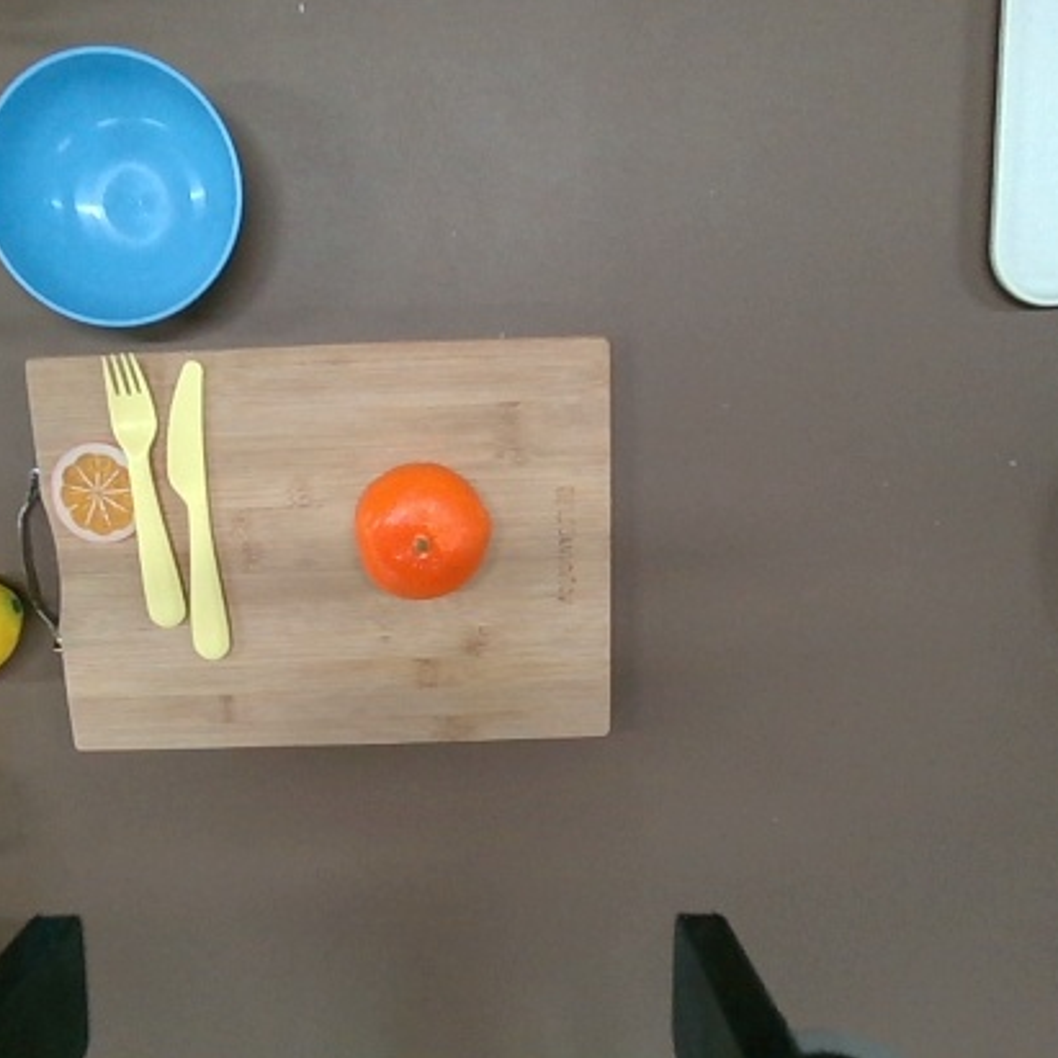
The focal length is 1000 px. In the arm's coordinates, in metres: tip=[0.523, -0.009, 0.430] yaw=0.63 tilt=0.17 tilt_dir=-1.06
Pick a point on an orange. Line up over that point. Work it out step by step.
Orange: at (423, 521)
Where the gripper would land: (439, 496)
Offset right in the image ≈ -0.009 m
Offset up in the image ≈ -0.012 m
Image right, in the arm's axes = (cos(yaw), sin(yaw)) = (cos(0.63), sin(0.63)) = (0.808, 0.589)
Image up, in the arm's axes = (-sin(yaw), cos(yaw)) = (-0.589, 0.808)
Move = offset right * image right + offset up * image up = -0.009 * (0.808, 0.589) + (-0.012) * (-0.589, 0.808) = (0.000, -0.015) m
Target = tip + move = (0.523, -0.009) + (0.000, -0.015) = (0.523, -0.024) m
Length of the move = sqrt(0.000^2 + (-0.015)^2) = 0.015 m
Lined up before the move (within 0.02 m)? 0.015 < 0.02, so yes
